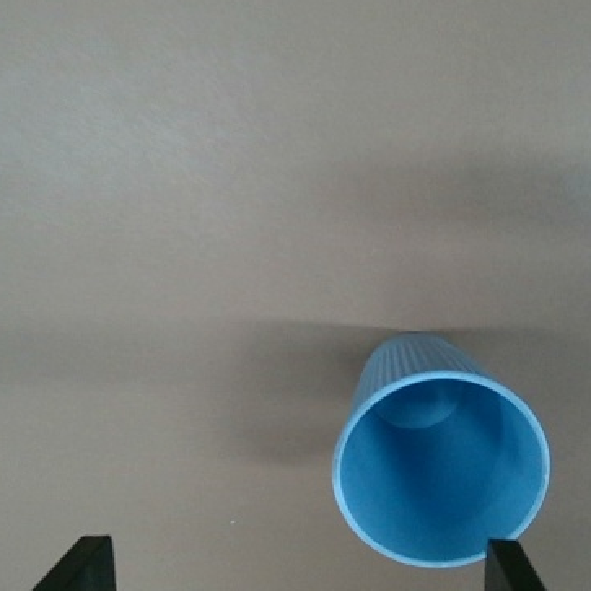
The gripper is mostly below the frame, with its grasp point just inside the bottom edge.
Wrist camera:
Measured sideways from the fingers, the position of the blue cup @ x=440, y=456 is 2.4 in to the right.
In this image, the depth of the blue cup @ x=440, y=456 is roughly 12.3 in.
